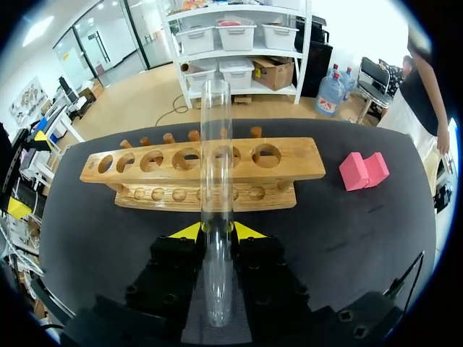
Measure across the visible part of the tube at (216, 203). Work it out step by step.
Physical size ≈ 1.9 cm
Edge pixels: (201, 203), (231, 203)
Apparent size = 231 - 201 = 30 px
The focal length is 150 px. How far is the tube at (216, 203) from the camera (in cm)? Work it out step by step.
Depth = focal length * physical size / apparent size = 150 * 1.9 / 30 = 9.5 cm
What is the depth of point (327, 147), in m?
0.205
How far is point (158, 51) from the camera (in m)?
2.349
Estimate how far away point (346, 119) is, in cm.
123.4
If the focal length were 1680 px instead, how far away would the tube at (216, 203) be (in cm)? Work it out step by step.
Depth = focal length * physical size / apparent size = 1680 * 1.9 / 30 = 106.4 cm
